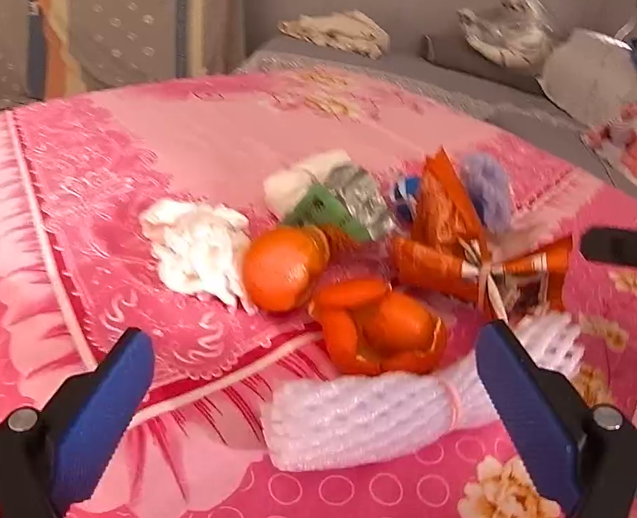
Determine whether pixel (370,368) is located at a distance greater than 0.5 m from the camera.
No
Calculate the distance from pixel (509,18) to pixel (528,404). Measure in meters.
2.453 m
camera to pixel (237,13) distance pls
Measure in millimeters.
1804 mm
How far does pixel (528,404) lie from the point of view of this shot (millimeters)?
81 mm
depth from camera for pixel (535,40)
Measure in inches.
76.3 in
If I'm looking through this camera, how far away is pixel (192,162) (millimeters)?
373 mm
